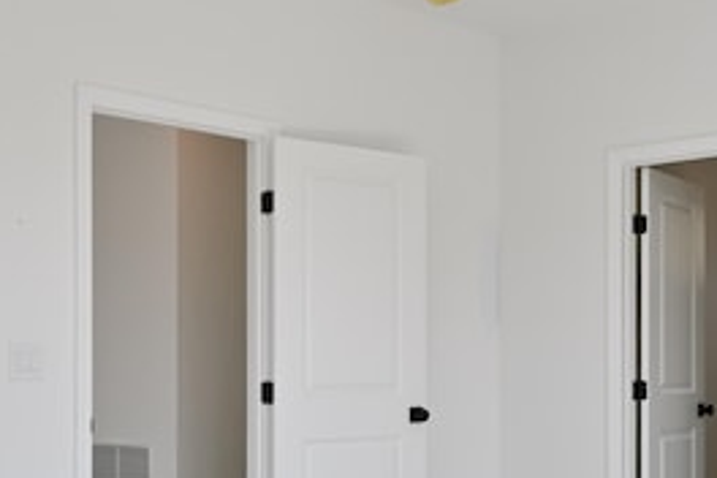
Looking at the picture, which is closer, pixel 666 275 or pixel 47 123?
pixel 47 123

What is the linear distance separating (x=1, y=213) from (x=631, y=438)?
2774mm

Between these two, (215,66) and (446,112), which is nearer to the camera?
(215,66)

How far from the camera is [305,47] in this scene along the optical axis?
4912mm

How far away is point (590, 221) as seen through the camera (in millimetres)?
5212

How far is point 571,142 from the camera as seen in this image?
17.5ft

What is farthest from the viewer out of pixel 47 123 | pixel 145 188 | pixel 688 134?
pixel 145 188

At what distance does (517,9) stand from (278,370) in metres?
1.95

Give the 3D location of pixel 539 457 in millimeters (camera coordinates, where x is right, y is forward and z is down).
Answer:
(841, 5300, 1017)

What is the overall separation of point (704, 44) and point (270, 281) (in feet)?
6.75

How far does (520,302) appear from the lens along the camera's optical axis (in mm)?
5449

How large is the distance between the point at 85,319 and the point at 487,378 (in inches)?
81.6

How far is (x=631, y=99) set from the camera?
5101 mm

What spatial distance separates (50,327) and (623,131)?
258 cm

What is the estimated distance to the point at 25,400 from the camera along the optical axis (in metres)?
3.94

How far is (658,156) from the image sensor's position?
5.00m

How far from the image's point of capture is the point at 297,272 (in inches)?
183

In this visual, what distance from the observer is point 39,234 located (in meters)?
4.03

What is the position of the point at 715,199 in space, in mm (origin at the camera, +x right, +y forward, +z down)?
(2164, 6933, -242)

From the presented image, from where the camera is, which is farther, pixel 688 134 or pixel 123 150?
pixel 123 150

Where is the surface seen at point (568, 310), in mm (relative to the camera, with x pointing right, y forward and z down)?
(965, 5258, 328)

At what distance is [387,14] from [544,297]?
145 cm

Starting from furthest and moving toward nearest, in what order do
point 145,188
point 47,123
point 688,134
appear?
point 145,188
point 688,134
point 47,123
